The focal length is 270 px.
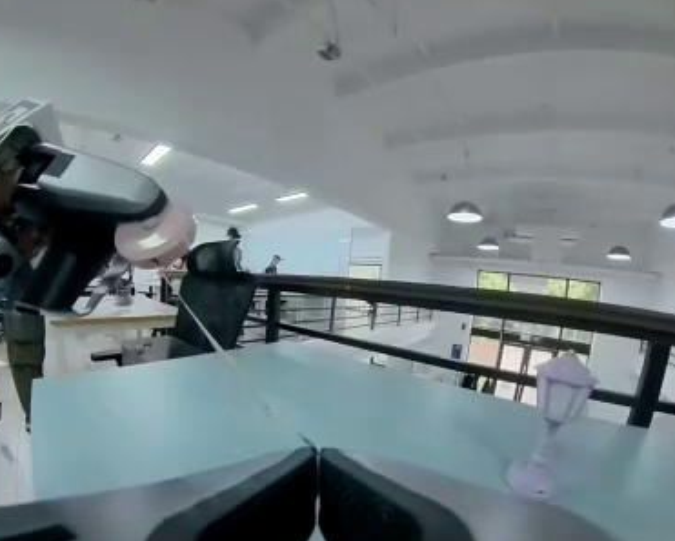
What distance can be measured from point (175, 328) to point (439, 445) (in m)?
1.244

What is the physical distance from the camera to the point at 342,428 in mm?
412

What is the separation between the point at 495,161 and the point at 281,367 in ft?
17.101

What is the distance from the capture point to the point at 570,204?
484.9 cm

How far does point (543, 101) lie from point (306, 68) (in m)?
3.014

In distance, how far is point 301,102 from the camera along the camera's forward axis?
3165 mm

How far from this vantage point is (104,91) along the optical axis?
158.9 centimetres

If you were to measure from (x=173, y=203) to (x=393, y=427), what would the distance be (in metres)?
0.469

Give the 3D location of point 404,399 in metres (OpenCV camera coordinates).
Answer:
(0.153, 0.284, 0.558)

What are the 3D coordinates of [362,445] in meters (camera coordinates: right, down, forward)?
(0.042, 0.266, 0.368)

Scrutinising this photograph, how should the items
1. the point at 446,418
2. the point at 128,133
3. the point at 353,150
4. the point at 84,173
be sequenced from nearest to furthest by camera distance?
the point at 84,173, the point at 446,418, the point at 128,133, the point at 353,150

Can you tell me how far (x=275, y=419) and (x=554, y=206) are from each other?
22.667 ft

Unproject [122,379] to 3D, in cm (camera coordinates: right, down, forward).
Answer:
(-47.1, 22.6, 47.1)

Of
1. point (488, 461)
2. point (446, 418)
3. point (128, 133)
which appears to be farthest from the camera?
point (128, 133)

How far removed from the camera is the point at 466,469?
310 mm

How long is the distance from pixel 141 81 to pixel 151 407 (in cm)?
266.0

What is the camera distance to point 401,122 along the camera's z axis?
4020 mm

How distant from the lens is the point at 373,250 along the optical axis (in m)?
5.497

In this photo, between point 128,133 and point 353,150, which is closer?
point 128,133

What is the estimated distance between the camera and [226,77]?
7.804ft

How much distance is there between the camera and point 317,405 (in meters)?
0.496

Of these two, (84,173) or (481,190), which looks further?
(481,190)

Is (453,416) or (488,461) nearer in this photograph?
(488,461)
